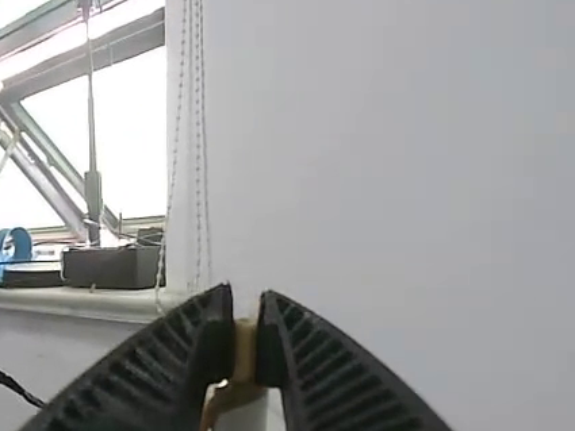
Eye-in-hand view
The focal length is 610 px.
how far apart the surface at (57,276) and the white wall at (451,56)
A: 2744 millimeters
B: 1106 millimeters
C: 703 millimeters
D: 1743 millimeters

C

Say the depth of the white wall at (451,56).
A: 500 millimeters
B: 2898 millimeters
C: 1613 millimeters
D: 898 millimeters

A

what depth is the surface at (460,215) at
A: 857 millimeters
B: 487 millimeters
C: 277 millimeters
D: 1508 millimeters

B

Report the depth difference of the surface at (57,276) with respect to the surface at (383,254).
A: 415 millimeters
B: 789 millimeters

A

